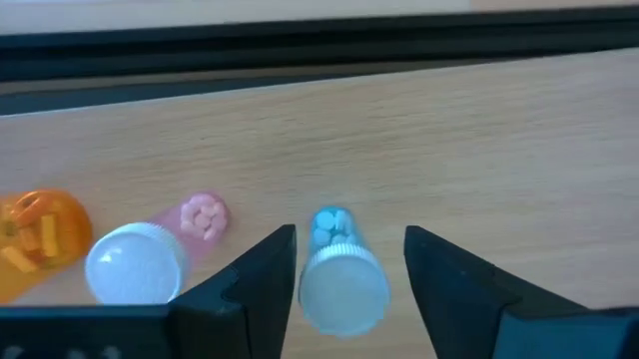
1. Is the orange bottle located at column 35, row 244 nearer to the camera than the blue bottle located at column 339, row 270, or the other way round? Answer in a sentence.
The blue bottle is nearer the lens.
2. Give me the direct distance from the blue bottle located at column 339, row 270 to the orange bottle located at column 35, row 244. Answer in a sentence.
I get 5.4 in.
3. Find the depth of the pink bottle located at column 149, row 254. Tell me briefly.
About 3.5 in.
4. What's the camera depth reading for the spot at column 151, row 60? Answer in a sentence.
Its depth is about 6.5 in.
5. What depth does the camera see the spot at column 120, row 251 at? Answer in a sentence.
Its depth is about 3.4 in.
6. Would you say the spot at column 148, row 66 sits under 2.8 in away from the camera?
no
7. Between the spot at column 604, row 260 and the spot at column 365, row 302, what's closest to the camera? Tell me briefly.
The spot at column 365, row 302, it seems.
